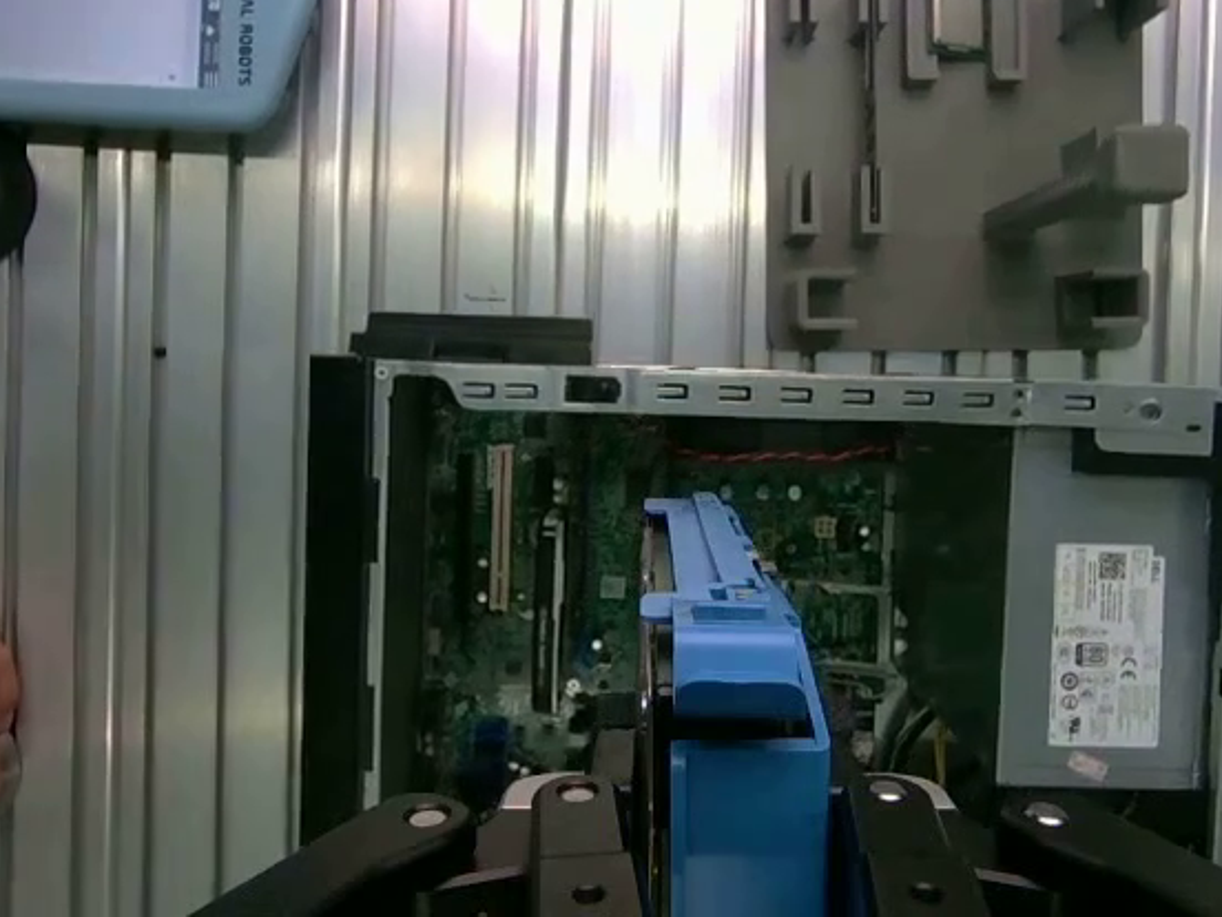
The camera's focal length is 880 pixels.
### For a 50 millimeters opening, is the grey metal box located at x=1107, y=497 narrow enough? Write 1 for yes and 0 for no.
0

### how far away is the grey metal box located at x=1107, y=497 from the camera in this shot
331 millimeters

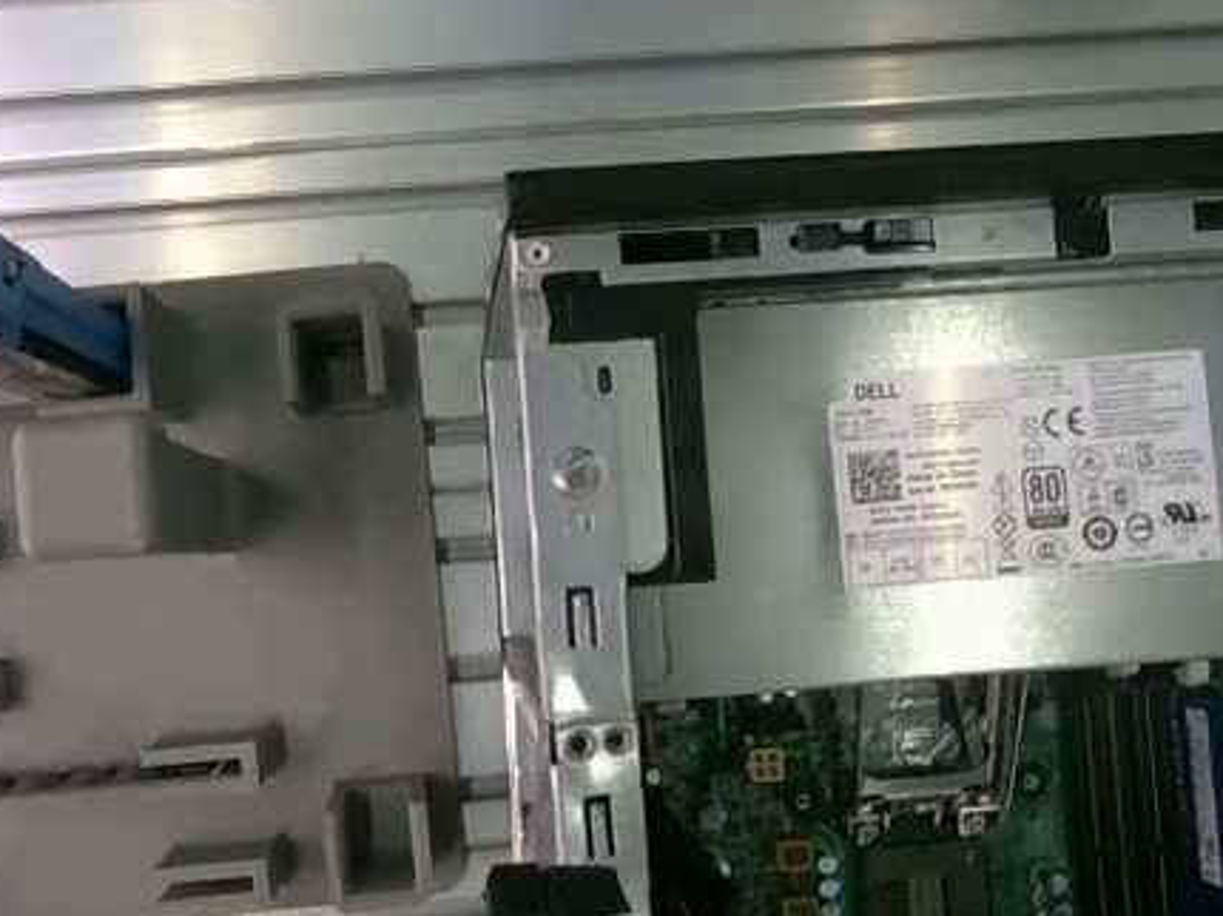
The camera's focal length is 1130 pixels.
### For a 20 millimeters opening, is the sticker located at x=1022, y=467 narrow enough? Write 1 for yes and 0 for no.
0

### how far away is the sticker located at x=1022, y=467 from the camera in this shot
222 millimeters

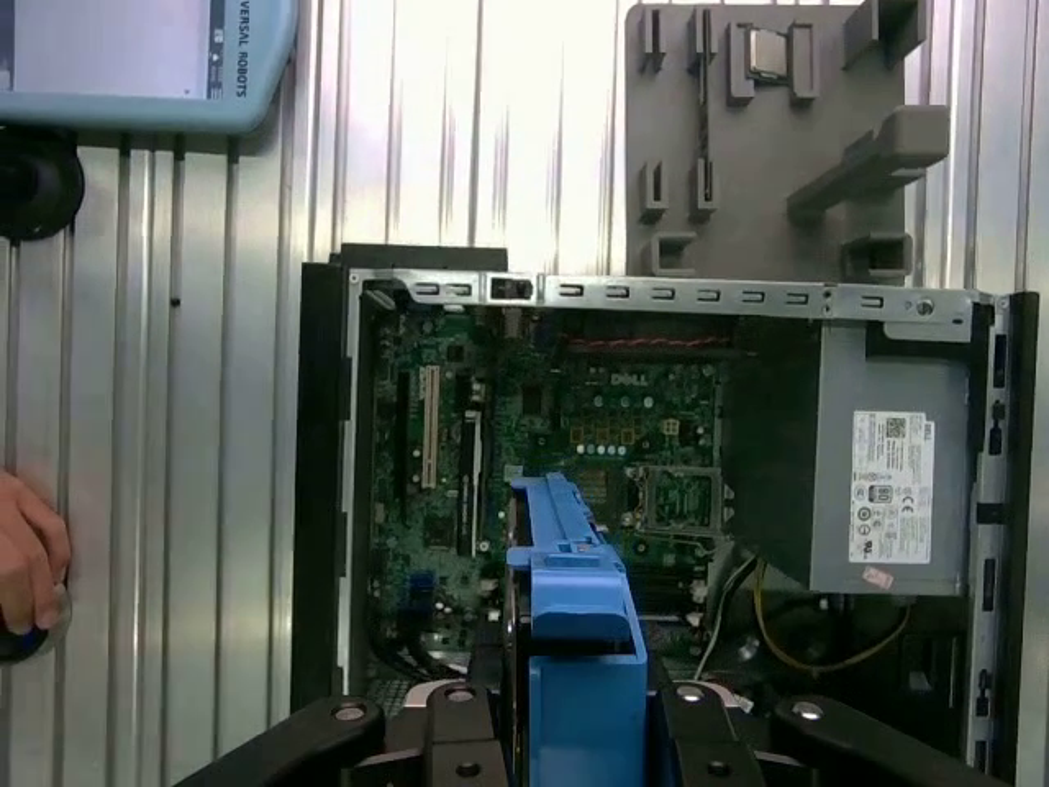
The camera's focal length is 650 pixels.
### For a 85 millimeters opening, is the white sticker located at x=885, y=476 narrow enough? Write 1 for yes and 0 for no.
1

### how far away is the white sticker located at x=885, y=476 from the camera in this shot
330 millimeters

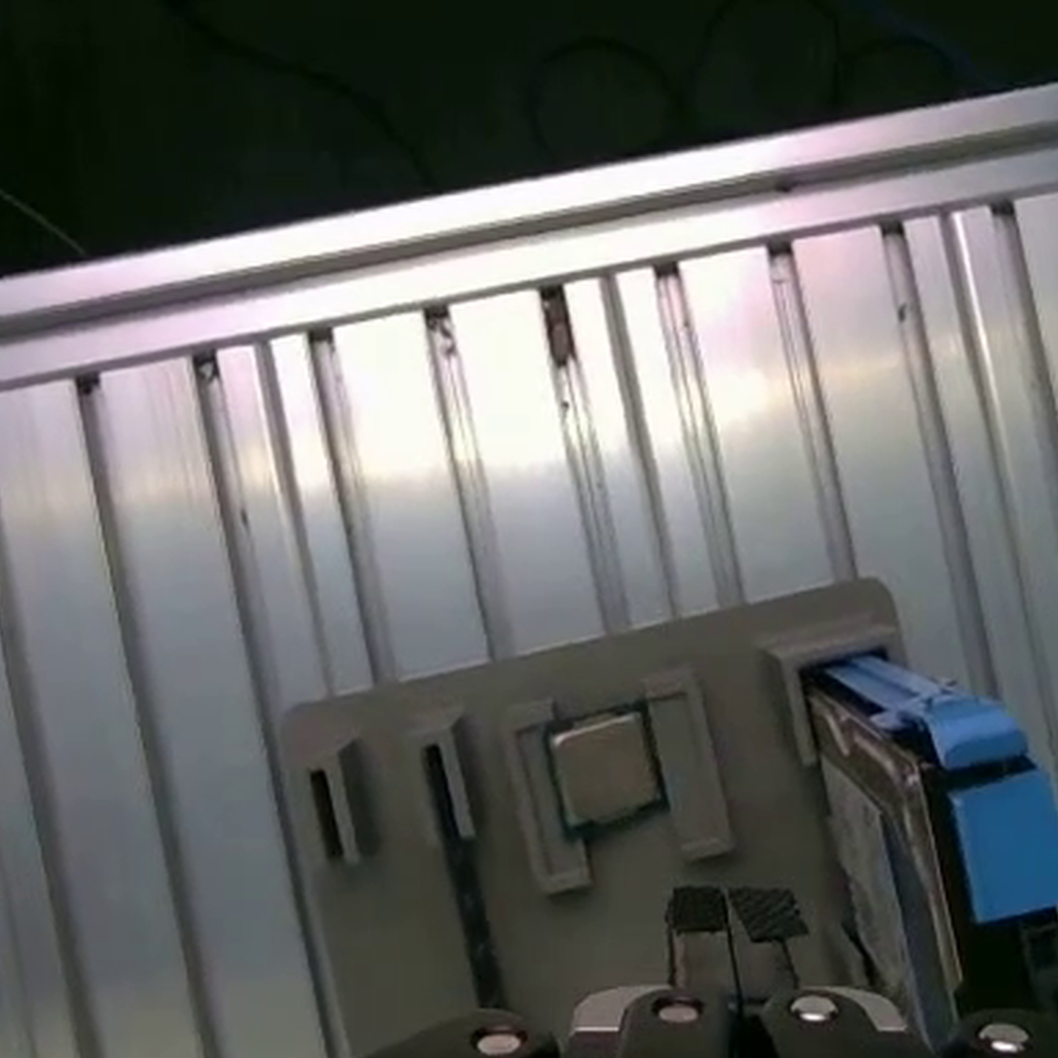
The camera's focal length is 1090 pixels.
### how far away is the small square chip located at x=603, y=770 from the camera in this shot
350 millimeters

